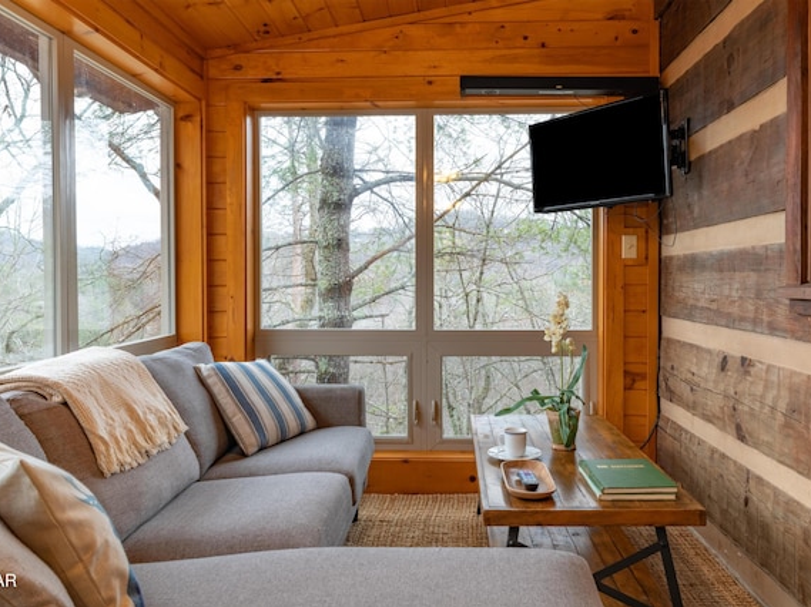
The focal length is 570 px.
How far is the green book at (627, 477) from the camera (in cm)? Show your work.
Endpoints: (584, 478), (670, 477)
Physical size ≈ 27.0 cm
Apparent size = √((670 − 584)² + (478 − 477)²) = 86 px
Distance from the camera = focal length × physical size ÷ apparent size = 570 × 27.0 ÷ 86 = 179.0 cm
